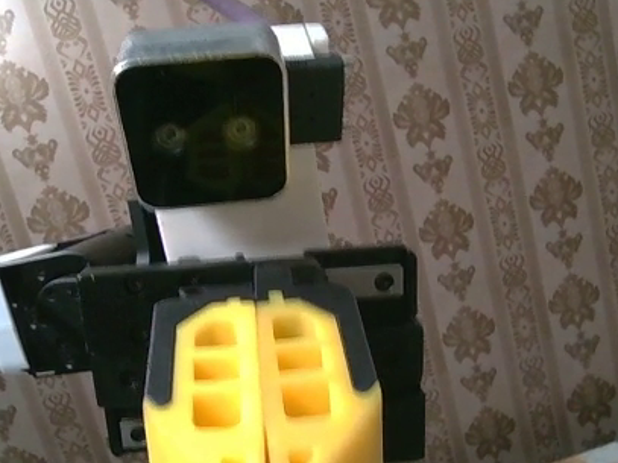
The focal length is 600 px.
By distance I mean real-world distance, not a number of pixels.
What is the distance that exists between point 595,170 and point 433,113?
0.720 ft

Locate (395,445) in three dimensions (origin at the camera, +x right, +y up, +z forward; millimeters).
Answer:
(26, -65, 179)

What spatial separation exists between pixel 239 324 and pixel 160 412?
33 millimetres

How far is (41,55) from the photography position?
60.9 cm

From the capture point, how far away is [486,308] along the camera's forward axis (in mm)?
742

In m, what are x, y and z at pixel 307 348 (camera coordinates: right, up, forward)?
(0.000, -0.026, 0.133)

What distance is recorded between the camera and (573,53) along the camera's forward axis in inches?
28.77

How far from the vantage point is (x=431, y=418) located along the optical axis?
29.22 inches

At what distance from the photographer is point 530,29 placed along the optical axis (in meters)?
0.718

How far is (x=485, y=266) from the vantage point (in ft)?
2.415

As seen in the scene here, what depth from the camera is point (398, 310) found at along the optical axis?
0.607 ft

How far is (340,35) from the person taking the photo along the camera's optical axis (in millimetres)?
674

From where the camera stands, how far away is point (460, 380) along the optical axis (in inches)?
29.33

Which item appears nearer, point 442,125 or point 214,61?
point 214,61

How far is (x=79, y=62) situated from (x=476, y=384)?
59.7cm

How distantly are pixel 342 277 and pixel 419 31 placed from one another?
0.573m

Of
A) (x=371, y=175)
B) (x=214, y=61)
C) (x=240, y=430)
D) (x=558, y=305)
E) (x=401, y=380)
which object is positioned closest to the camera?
(x=240, y=430)

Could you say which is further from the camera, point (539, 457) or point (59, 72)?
point (539, 457)

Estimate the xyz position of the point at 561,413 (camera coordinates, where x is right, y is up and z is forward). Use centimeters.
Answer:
(32.6, -23.7, 77.8)

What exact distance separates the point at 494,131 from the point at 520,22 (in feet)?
0.408

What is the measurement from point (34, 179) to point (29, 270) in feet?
1.327

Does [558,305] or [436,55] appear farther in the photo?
[558,305]

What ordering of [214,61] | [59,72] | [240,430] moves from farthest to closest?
[59,72] → [214,61] → [240,430]
